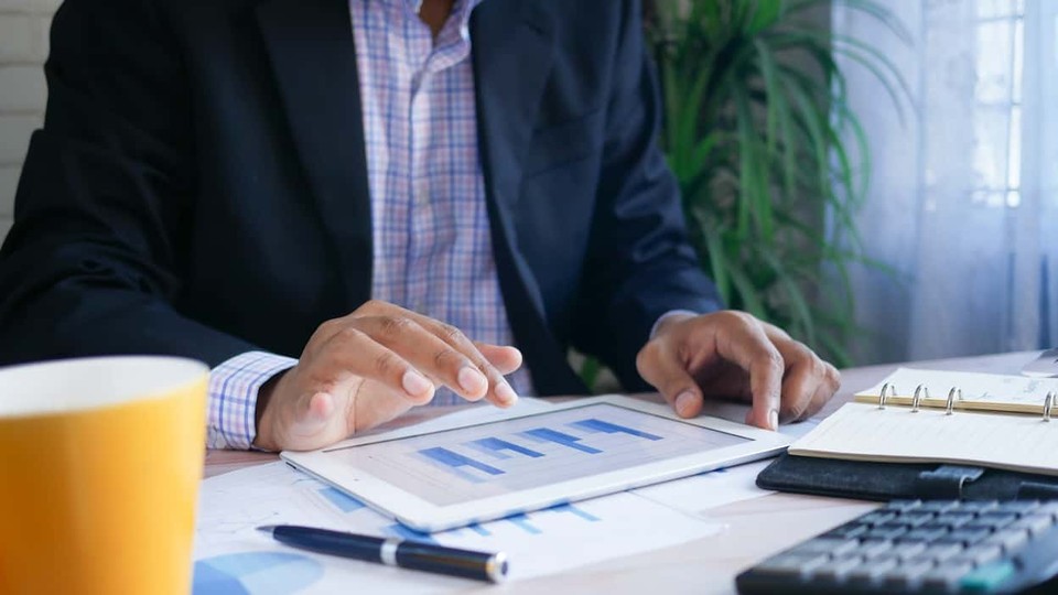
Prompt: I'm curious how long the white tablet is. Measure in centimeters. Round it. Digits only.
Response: 28

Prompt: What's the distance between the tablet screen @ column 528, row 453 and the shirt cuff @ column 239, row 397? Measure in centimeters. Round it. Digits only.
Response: 19

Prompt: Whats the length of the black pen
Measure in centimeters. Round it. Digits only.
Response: 12

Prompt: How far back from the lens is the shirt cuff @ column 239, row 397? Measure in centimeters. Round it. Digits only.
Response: 99

